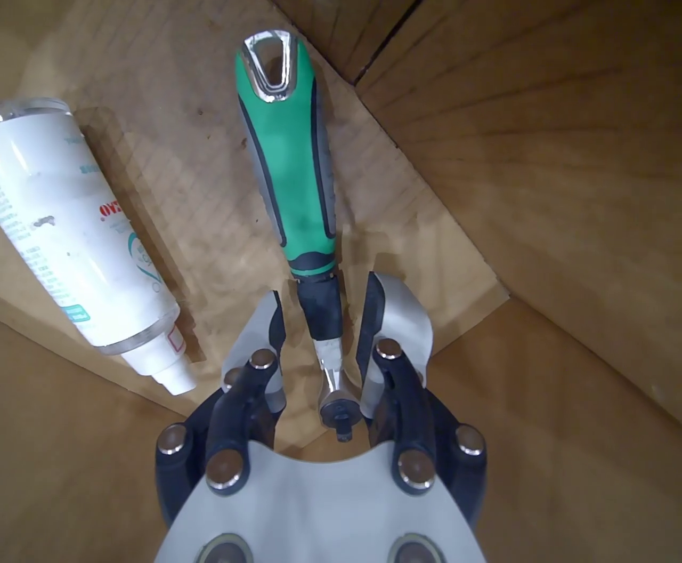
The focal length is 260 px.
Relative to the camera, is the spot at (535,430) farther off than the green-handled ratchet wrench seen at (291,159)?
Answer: yes
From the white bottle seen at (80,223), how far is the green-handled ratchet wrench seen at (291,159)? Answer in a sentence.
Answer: Between the white bottle seen at (80,223) and the green-handled ratchet wrench seen at (291,159), the distance is 7.7 centimetres.
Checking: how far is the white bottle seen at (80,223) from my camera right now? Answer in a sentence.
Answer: In camera coordinates, the white bottle seen at (80,223) has a depth of 8.5 centimetres.
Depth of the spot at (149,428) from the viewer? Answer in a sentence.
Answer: The picture puts the spot at (149,428) at a depth of 16.4 centimetres.
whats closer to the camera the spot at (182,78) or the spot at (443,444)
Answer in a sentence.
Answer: In the depth comparison of the spot at (182,78) and the spot at (443,444), the closer one is the spot at (443,444).
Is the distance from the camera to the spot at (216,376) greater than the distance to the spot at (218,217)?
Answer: yes
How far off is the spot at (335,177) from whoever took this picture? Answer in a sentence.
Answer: The spot at (335,177) has a depth from the camera of 11.9 centimetres.
